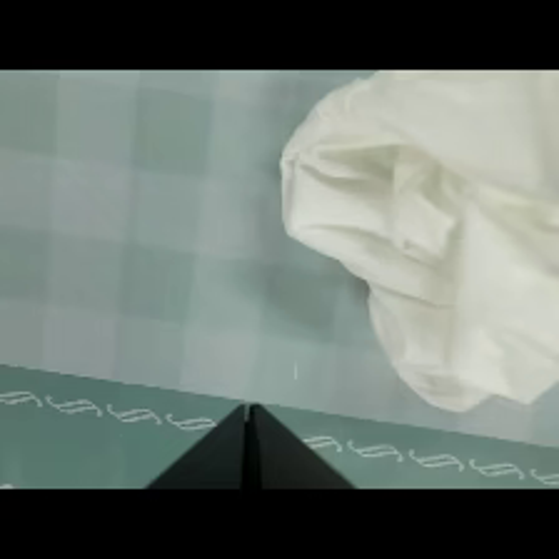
(1) Report the depth difference of the point at (x=190, y=131) with respect to the point at (x=258, y=435). A rough figure will do.
Solution: ~133 mm
(2) Find the depth of the point at (x=460, y=455). A rough figure will do.
Solution: ~342 mm
(3) Let me check the distance from the point at (x=343, y=365) to the point at (x=258, y=435). A rough figure will do.
Solution: ~173 mm
(4) Estimate the distance between the camera and the point at (x=116, y=238). A rough figure will do.
Solution: ~315 mm
(5) Estimate how far from the lens the point at (x=71, y=91) is. A rough figure will do.
Solution: ~296 mm
(6) Find the depth of the point at (x=238, y=118). A rough figure will do.
Solution: ~297 mm
(7) How long would a straight line from the point at (x=71, y=91) to the point at (x=238, y=118) be? A rough figure will do.
Solution: ~87 mm
(8) Estimate, in the real 3D scene, the distance from the point at (x=190, y=131) to the point at (x=460, y=455). A rough figure will do.
Solution: ~243 mm
